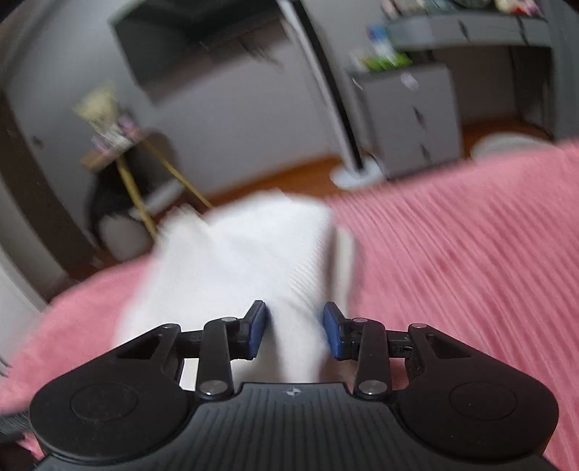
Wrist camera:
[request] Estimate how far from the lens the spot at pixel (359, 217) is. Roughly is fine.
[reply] 28 cm.
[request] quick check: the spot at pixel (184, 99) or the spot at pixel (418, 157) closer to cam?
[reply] The spot at pixel (418, 157).
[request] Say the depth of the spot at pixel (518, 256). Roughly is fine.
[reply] 16 cm.
